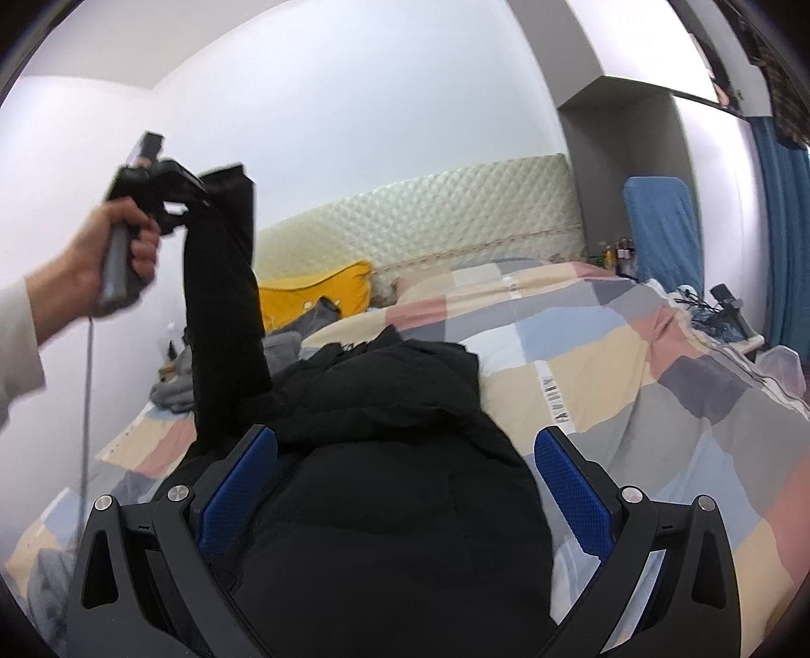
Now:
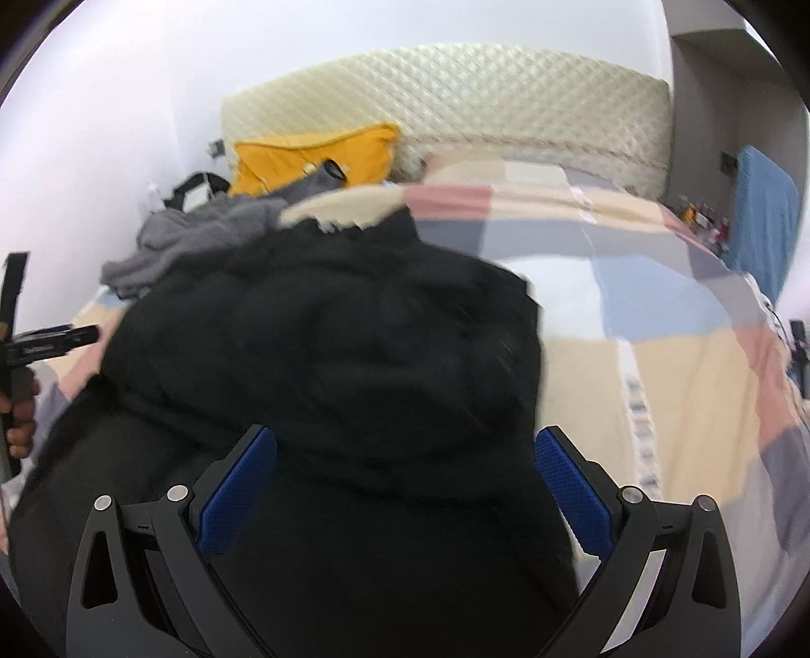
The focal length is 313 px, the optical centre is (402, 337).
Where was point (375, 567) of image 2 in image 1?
[418, 459]
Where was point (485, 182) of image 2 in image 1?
[440, 292]
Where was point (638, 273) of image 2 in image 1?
[548, 319]
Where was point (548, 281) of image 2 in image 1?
[486, 343]
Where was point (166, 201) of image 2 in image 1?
[182, 338]
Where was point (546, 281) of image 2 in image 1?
[485, 344]
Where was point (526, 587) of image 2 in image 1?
[490, 455]
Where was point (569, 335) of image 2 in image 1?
[501, 368]
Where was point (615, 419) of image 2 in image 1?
[535, 397]
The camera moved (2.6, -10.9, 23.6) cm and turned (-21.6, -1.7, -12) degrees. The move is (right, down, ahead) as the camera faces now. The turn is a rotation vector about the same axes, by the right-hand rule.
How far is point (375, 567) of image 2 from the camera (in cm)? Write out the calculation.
Match in image 1: (418, 459)
Lens distortion: too large to triangulate
Depth by eye ≈ 12.8 cm
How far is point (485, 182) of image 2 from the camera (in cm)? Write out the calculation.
Match in image 1: (440, 292)
Lens distortion: too large to triangulate
Depth by eye ≈ 63.8 cm
